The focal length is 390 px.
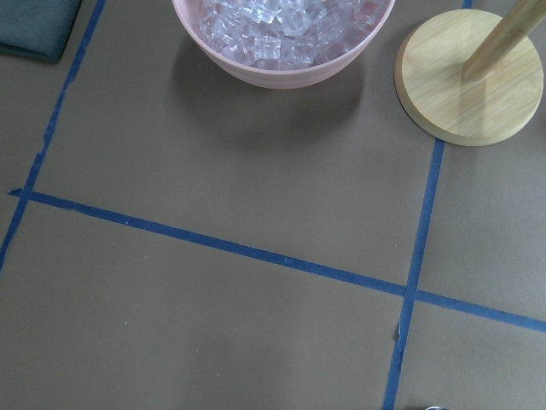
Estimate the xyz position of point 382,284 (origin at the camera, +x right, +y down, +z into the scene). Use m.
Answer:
(0.105, 0.077, 0.381)

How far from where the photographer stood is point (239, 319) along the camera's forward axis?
0.379m

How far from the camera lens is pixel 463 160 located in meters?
0.401

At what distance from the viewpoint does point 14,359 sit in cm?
37.8

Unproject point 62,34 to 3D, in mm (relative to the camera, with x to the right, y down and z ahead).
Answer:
(-233, -186, 434)

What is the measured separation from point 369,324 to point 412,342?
42 mm

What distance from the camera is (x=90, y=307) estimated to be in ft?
1.264

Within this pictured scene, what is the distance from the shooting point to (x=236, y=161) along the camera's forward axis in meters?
0.409

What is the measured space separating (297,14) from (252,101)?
96 millimetres

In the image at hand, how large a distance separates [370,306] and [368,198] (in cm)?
10.5

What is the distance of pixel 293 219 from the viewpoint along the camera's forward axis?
39.5 cm

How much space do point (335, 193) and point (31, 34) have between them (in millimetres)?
371

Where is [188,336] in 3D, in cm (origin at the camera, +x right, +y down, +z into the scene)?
(-8.1, 12.7, 37.7)

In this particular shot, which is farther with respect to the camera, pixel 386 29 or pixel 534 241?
pixel 386 29

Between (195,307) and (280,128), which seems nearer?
(195,307)

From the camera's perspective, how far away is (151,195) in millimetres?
405

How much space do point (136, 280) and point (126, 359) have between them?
0.074 metres

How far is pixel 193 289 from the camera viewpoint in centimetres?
38.5

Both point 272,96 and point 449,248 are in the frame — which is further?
point 272,96

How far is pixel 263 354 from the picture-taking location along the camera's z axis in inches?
14.65

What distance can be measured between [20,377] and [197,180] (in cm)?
25.3
